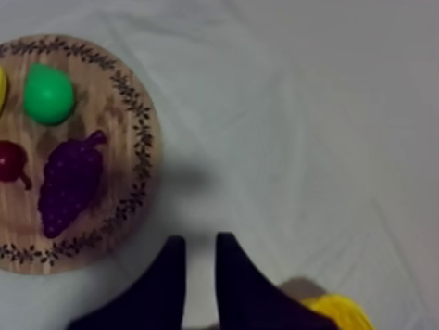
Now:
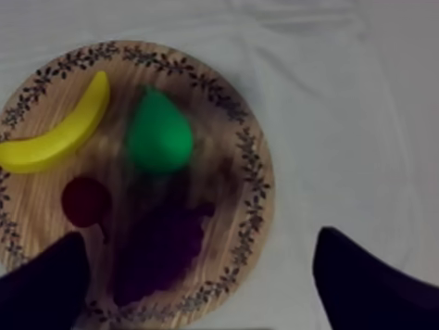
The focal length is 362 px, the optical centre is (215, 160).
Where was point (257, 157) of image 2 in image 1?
[132, 89]
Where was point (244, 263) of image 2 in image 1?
[148, 176]
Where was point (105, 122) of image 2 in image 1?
[8, 102]
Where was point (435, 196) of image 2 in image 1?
[314, 78]
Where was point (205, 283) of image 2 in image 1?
[119, 202]
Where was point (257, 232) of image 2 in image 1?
[150, 147]
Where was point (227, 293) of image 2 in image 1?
[141, 206]
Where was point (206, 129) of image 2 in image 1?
[86, 82]
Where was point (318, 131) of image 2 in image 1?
[182, 58]
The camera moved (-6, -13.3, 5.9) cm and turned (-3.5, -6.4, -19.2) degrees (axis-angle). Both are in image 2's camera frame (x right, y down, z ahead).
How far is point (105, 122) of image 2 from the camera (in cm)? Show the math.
Same point in image 1: (8, 102)
Lens distortion: too large to triangulate
Estimated depth ~ 35.4 cm
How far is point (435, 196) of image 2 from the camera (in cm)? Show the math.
Same point in image 1: (314, 78)
Lens distortion: too large to triangulate
Estimated depth ~ 41.4 cm
